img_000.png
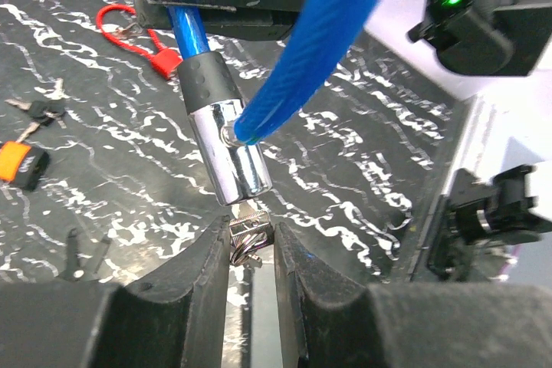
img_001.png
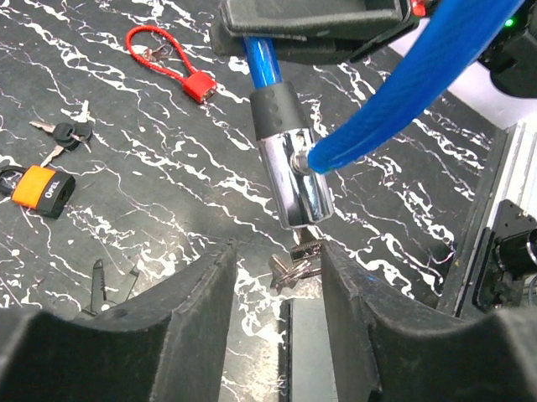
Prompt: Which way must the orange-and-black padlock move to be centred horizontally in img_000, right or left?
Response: Right.

